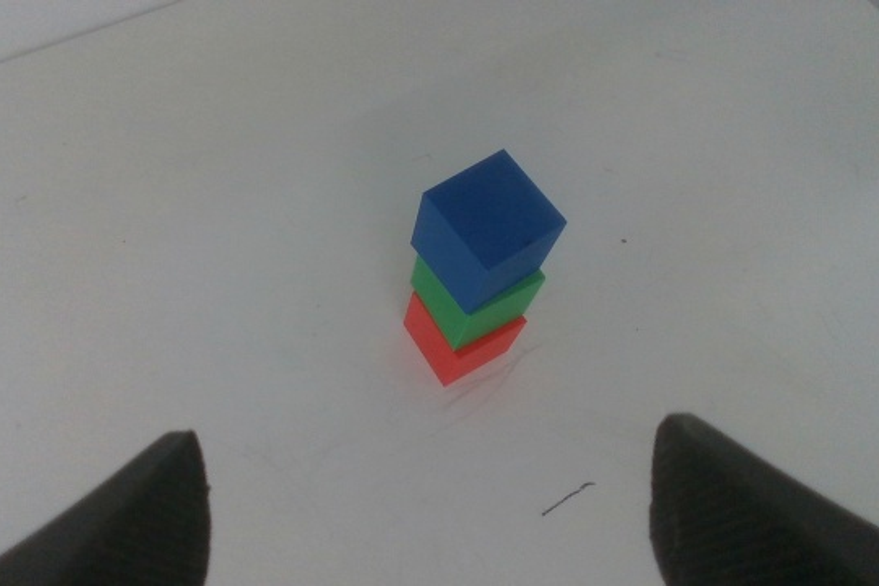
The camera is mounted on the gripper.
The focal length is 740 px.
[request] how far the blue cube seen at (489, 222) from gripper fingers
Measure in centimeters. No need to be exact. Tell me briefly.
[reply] Measured from the fingertips, the blue cube seen at (489, 222) is 23 centimeters away.
